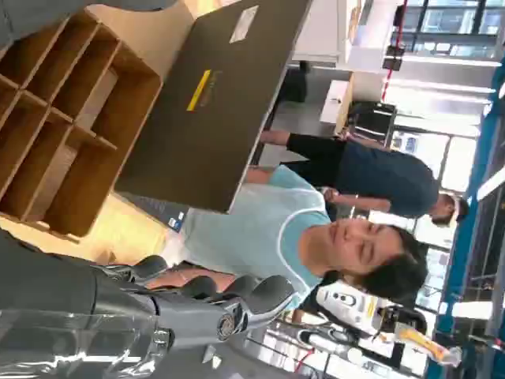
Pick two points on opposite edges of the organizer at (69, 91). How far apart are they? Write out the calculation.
True size ≈ 20.2 cm
Edge pixels: (6, 215), (100, 22)
Apparent size = √((100 − 6)² + (215 − 22)²) = 215 px
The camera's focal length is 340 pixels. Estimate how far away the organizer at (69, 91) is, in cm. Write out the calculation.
Distance from the camera = focal length × true size / apparent size = 340 × 20.2 / 215 = 31.9 cm
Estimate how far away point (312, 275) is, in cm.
93.4
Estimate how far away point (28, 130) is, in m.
0.303
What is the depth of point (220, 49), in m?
0.519
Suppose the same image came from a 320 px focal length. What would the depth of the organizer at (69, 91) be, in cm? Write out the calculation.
Distance from the camera = focal length × true size / apparent size = 320 × 20.2 / 215 = 30.1 cm
